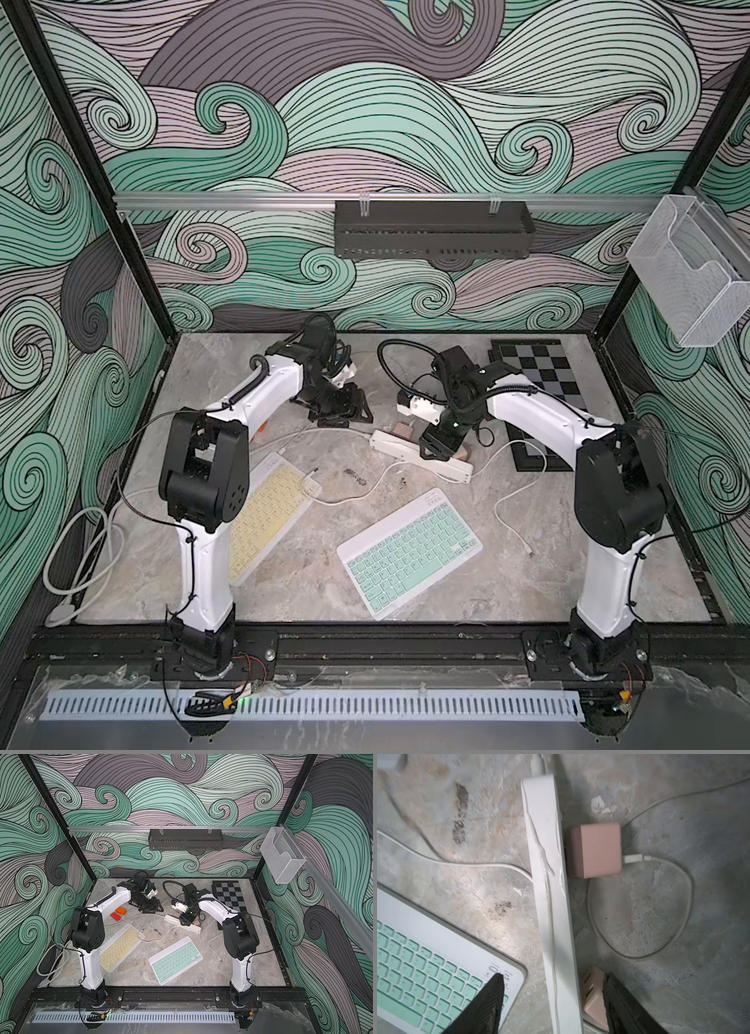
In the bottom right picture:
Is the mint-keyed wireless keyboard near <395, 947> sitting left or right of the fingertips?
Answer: left
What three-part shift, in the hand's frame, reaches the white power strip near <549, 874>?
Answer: 0.0 inches left / 1.6 inches up / 2.3 inches forward
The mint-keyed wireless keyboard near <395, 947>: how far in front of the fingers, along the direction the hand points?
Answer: 3.2 inches
